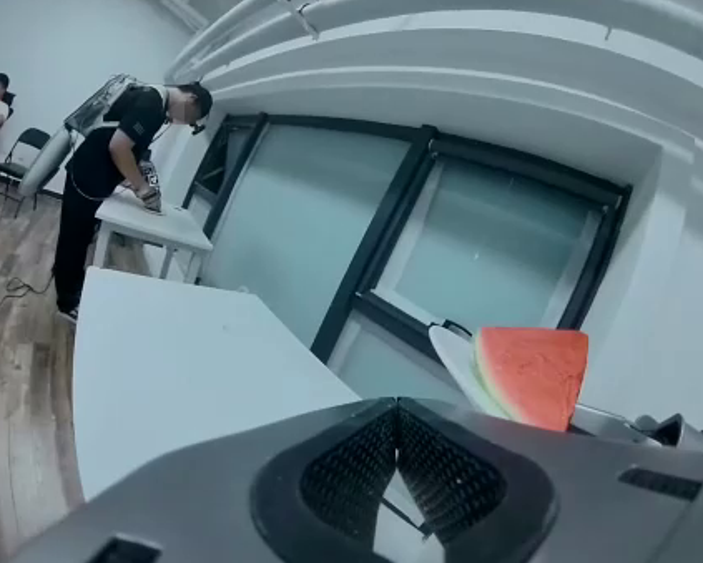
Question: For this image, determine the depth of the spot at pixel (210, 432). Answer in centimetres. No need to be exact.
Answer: 36 cm

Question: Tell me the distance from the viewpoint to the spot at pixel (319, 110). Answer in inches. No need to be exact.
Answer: 57 in

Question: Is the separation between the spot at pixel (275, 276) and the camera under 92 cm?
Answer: no

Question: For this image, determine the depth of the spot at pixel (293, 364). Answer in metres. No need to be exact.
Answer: 0.69 m

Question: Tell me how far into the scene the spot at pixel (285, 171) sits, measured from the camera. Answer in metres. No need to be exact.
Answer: 1.71 m

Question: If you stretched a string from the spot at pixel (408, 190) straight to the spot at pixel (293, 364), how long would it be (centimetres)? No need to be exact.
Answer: 86 cm

